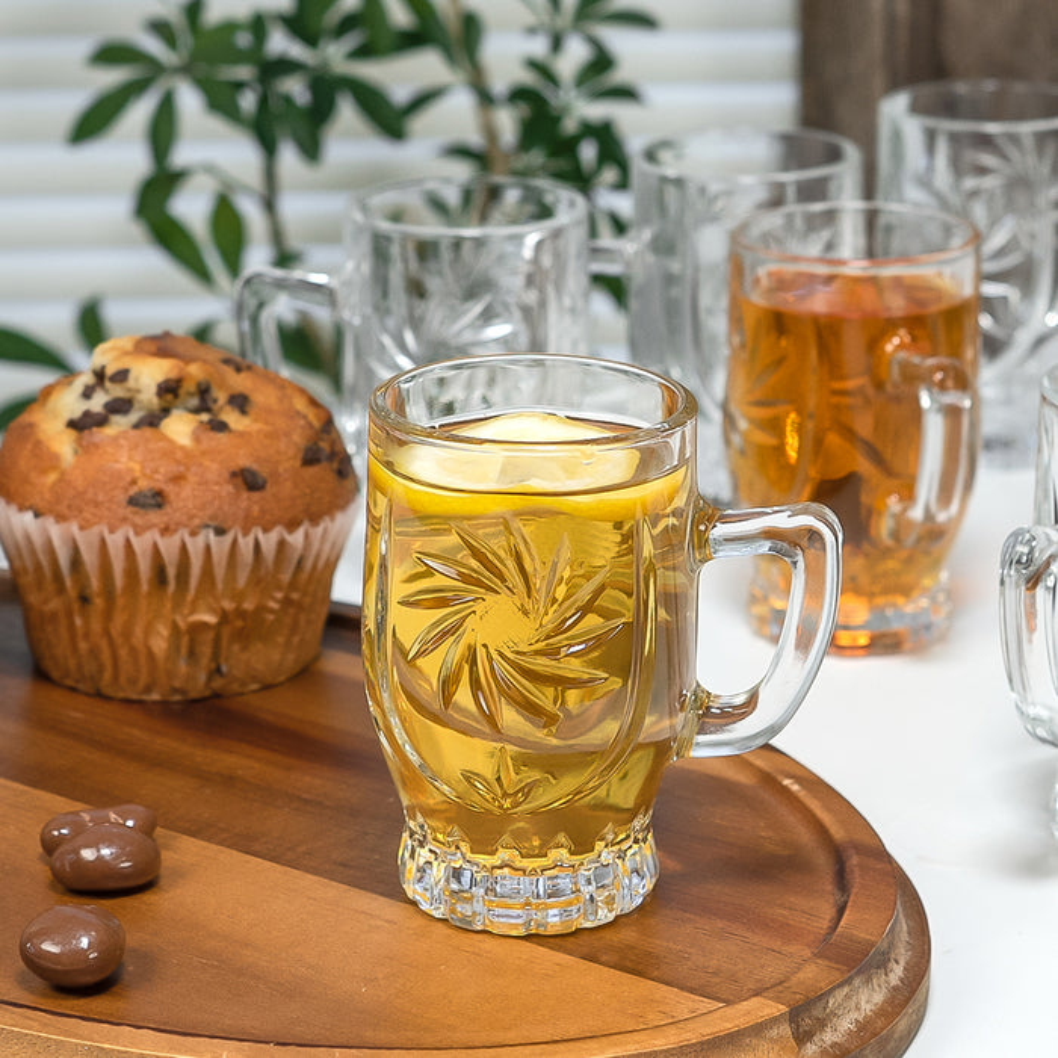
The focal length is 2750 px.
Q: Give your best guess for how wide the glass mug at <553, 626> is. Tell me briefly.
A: 8.6 centimeters, roughly.
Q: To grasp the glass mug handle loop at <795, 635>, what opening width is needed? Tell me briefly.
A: Around 2.9 centimeters, I'd say.
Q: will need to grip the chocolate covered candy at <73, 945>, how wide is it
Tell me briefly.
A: About 1.5 centimeters.
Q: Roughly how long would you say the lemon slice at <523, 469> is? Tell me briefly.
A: Around 5.3 centimeters, longest side.
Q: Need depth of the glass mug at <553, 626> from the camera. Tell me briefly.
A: It's 50.0 centimeters away.
